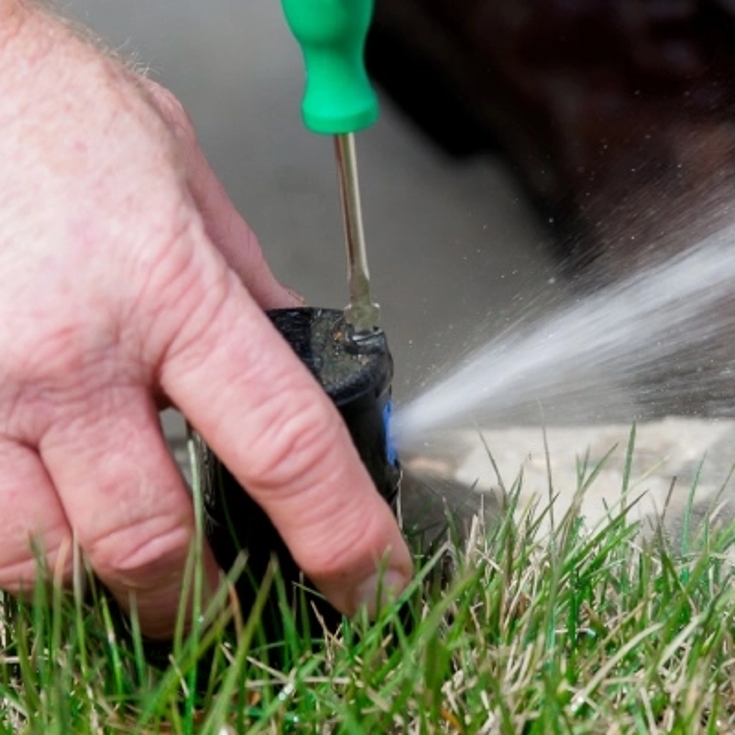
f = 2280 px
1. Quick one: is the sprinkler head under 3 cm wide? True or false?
false
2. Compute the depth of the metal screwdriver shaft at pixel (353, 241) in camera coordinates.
47.5 cm
